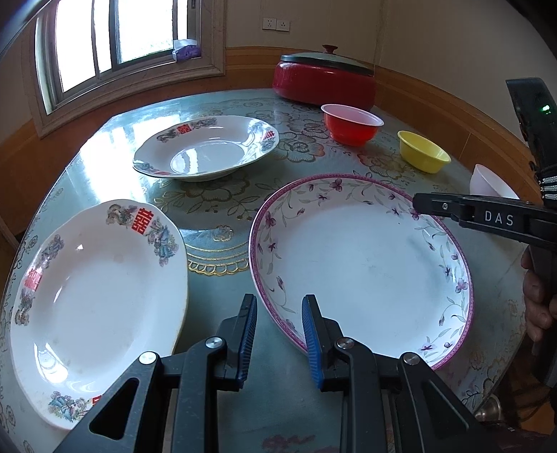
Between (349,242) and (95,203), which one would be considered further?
(95,203)

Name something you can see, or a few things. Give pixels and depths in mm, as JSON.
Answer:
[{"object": "purple-flowered plate", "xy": [361, 264], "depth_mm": 182}]

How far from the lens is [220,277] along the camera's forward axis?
0.569 ft

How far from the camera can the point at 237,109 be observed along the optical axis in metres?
0.496

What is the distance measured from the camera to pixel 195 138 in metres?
0.320

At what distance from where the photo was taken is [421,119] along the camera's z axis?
112.4 centimetres

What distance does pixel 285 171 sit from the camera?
29.0 centimetres

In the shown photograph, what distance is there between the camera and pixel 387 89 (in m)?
1.308

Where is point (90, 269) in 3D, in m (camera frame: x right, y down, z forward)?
(-0.178, 0.036, 0.150)

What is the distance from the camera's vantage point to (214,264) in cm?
18.1

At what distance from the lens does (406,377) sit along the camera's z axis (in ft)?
0.175

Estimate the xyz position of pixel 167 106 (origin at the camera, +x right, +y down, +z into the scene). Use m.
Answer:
(-0.352, -0.392, 0.567)

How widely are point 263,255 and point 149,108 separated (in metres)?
0.721

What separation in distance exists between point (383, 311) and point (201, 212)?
0.199m

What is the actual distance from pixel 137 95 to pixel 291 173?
1.340 m

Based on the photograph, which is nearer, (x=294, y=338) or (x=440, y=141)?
(x=294, y=338)

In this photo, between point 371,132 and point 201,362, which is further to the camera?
point 371,132

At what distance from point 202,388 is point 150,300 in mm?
105
